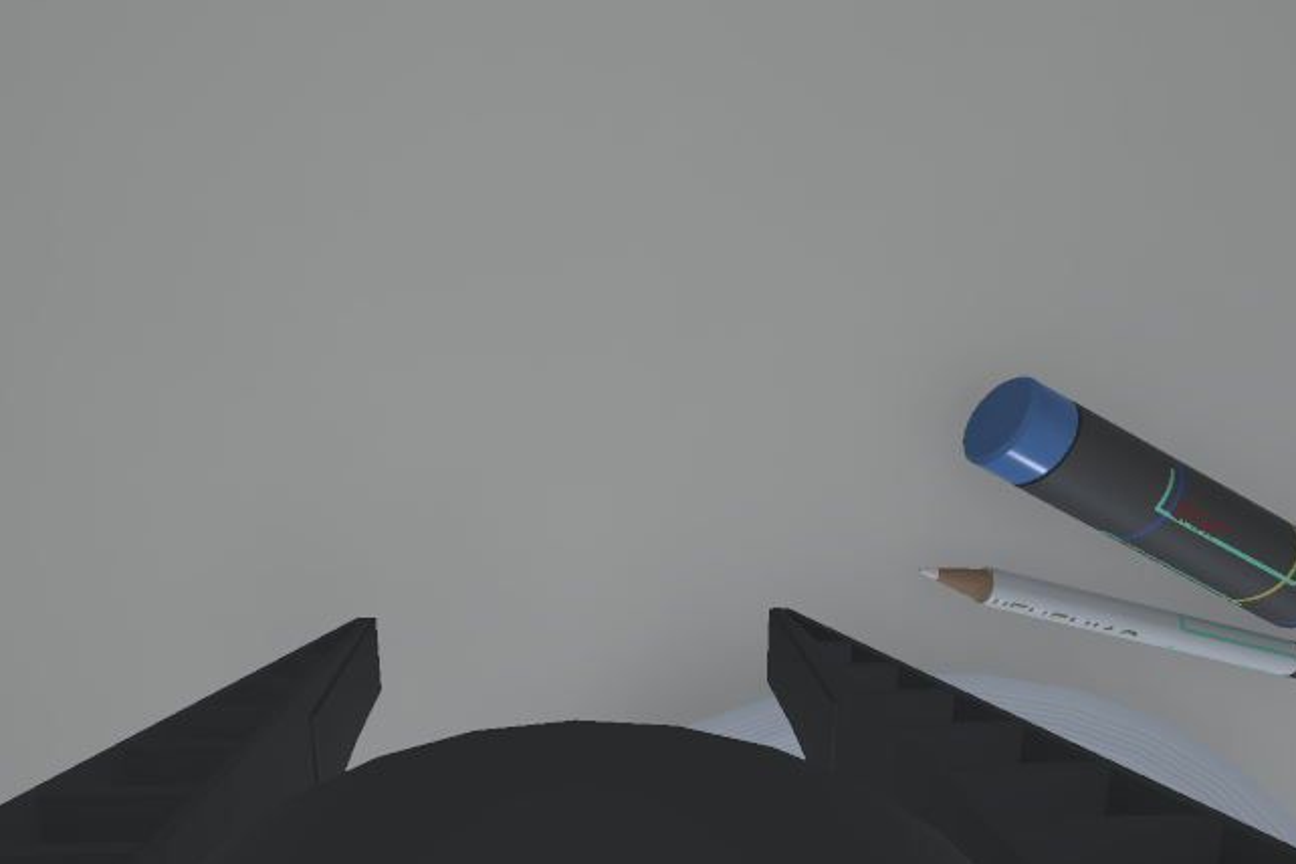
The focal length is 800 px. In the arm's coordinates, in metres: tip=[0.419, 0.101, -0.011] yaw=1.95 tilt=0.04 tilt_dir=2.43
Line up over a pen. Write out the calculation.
Pen: pixel (1139, 622)
Where the gripper would land: (570, 623)
Error right in the image ≈ 0.115 m
Error up in the image ≈ -0.002 m
Image right, in the arm's axes = (cos(yaw), sin(yaw)) = (cos(1.95), sin(1.95)) = (-0.370, 0.929)
Image up, in the arm's axes = (-sin(yaw), cos(yaw)) = (-0.929, -0.370)
Move = error right × image right + error up × image up = 0.115 × (-0.370, 0.929) + (-0.002) × (-0.929, -0.370) = (-0.041, 0.108) m
Goal = tip + move = (0.419, 0.101) + (-0.041, 0.108) = (0.378, 0.209) m
Distance to move = √((-0.041)² + 0.108²) = 0.116 m
Lined up before moving (within 0.02 m)? 0.116 ≥ 0.02, so no
